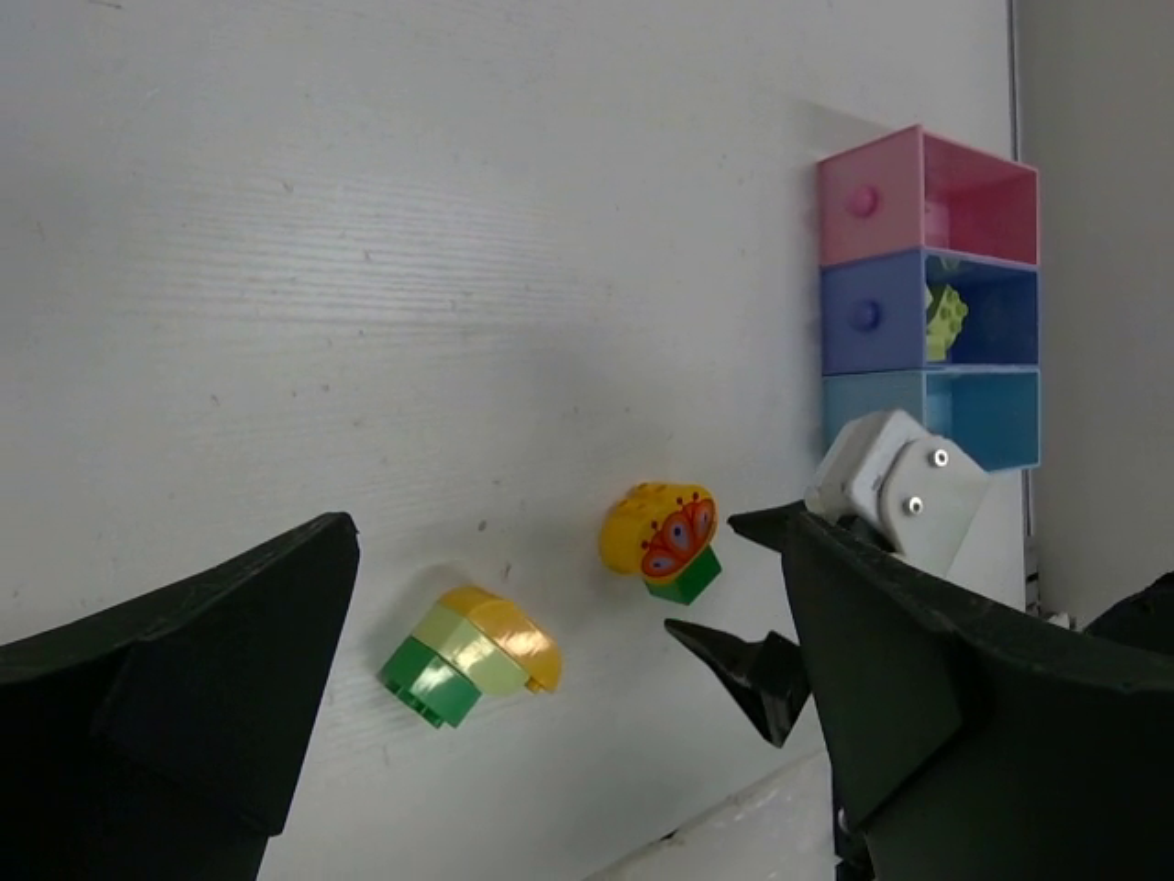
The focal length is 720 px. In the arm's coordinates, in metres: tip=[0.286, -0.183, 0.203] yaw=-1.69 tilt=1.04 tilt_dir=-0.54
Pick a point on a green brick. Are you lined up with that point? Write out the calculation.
Green brick: pixel (413, 674)
Where the gripper would land if lowered straight down: (322, 497)
Error right in the picture ~ 0.032 m
Error up in the picture ~ -0.077 m
Picture right, in the arm's axes = (cos(yaw), sin(yaw)) = (cos(-1.69), sin(-1.69)) = (-0.119, -0.993)
Picture up, in the arm's axes = (-sin(yaw), cos(yaw)) = (0.993, -0.119)
Move = error right * picture right + error up * picture up = 0.032 * (-0.119, -0.993) + (-0.077) * (0.993, -0.119) = (-0.080, -0.023) m
New position = tip + move = (0.286, -0.183) + (-0.080, -0.023) = (0.206, -0.206) m
Distance to move = sqrt((-0.080)**2 + (-0.023)**2) = 0.083 m
Lined up (within 0.02 m)? 0.083 >= 0.02, so no
